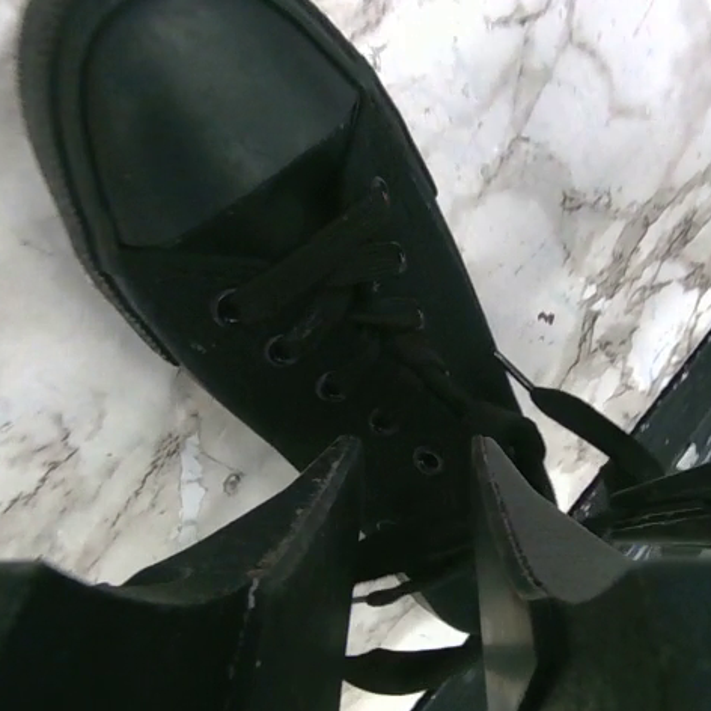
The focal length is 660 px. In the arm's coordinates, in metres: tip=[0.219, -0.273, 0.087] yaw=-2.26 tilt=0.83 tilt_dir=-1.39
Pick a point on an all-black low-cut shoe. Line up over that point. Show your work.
All-black low-cut shoe: at (243, 189)
Spot straight below the gripper: (363, 421)
Offset right in the picture ~ -0.027 m
Offset up in the picture ~ 0.057 m
Picture right, in the arm's axes = (cos(yaw), sin(yaw)) = (cos(-2.26), sin(-2.26)) = (-0.636, -0.772)
Picture up, in the arm's axes = (-sin(yaw), cos(yaw)) = (0.772, -0.636)
Move = offset right * picture right + offset up * picture up = -0.027 * (-0.636, -0.772) + 0.057 * (0.772, -0.636) = (0.061, -0.015) m
New position = tip + move = (0.219, -0.273) + (0.061, -0.015) = (0.280, -0.288) m
Distance to move = sqrt(0.061**2 + (-0.015)**2) = 0.063 m
Lined up before moving (within 0.02 m)? 0.063 >= 0.02, so no
